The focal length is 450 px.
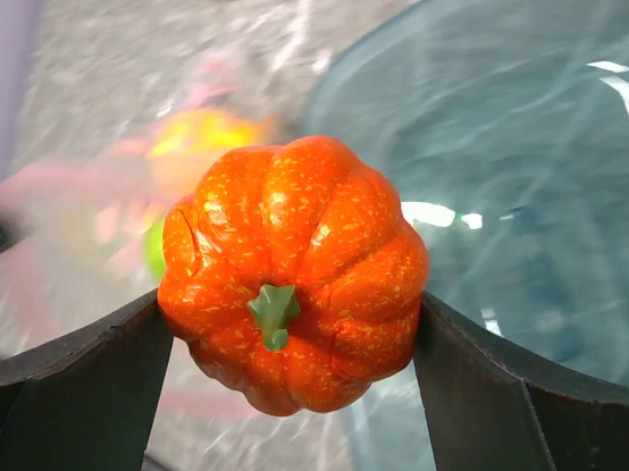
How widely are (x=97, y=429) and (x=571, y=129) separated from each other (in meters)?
0.33

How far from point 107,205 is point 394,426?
1.344 feet

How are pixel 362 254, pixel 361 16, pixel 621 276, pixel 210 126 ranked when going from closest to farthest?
pixel 362 254 → pixel 621 276 → pixel 210 126 → pixel 361 16

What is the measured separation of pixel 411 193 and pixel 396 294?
25.4 cm

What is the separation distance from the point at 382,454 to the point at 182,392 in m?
0.21

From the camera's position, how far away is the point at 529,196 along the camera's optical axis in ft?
1.03

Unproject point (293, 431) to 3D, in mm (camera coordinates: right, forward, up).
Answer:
(-18, 381, -170)

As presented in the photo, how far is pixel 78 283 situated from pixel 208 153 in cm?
31.3

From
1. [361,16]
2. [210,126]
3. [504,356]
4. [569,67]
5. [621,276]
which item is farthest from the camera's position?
[361,16]

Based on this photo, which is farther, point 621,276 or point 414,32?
point 414,32

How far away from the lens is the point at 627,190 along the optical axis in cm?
28.6

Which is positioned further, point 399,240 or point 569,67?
point 569,67

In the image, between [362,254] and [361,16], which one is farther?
[361,16]

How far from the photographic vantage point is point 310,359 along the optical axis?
4.53 inches

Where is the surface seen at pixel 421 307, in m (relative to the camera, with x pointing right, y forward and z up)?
(0.031, 0.131, -0.021)

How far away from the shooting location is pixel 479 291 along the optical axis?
322 millimetres

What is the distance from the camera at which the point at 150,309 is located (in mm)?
126

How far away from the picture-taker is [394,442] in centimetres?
33.9

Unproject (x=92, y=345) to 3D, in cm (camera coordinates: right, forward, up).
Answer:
(-4.8, 9.4, -2.4)

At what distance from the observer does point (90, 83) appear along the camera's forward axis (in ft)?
1.89

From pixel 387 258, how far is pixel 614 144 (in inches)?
10.28

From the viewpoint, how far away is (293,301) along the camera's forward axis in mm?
107

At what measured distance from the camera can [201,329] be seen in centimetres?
11.7
